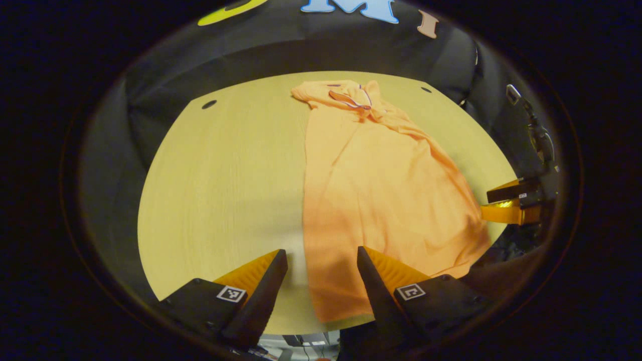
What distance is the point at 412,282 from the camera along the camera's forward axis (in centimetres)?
7.2

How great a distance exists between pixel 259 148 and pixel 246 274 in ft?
0.827

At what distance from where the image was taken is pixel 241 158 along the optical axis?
10.64 inches

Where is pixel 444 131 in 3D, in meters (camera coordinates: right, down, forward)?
(0.353, -0.169, 0.334)

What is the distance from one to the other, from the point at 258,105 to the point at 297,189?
0.339 m

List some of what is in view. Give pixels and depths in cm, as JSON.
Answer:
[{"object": "shirt", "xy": [381, 195], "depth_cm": 21.9}, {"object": "table", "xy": [220, 190], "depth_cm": 23.0}]

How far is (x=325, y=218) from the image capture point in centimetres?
20.2

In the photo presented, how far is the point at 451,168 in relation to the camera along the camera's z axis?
24.3cm

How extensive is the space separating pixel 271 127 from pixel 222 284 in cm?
33.2

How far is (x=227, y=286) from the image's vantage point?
0.065m

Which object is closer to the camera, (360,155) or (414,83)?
(360,155)

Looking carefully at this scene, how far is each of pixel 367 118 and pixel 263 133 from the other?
0.232 meters

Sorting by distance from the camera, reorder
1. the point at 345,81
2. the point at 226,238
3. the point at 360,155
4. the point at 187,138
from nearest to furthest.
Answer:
the point at 226,238 < the point at 360,155 < the point at 187,138 < the point at 345,81

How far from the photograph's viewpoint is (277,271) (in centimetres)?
10.6

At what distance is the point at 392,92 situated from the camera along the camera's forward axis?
1.457 feet

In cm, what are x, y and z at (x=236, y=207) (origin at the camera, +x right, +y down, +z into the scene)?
(-12.6, 4.0, 21.4)

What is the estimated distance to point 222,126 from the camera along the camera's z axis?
1.110 feet

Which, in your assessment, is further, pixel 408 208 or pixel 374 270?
pixel 408 208
